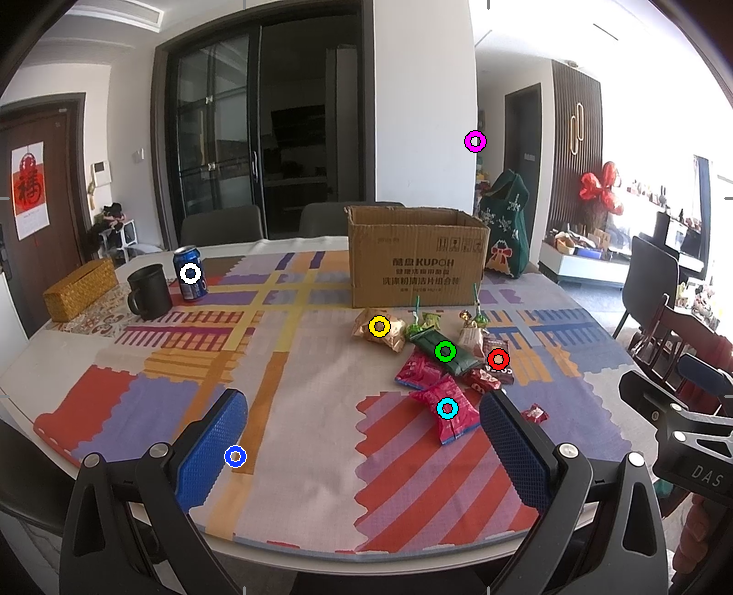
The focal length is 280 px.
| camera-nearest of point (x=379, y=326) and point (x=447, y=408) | point (x=447, y=408) |
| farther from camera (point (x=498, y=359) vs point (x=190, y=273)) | point (x=190, y=273) |
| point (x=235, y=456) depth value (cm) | 23.1 |
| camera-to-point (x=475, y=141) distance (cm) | 132.3 |
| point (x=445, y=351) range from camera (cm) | 33.8 |
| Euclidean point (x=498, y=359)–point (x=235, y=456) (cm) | 33.7 |
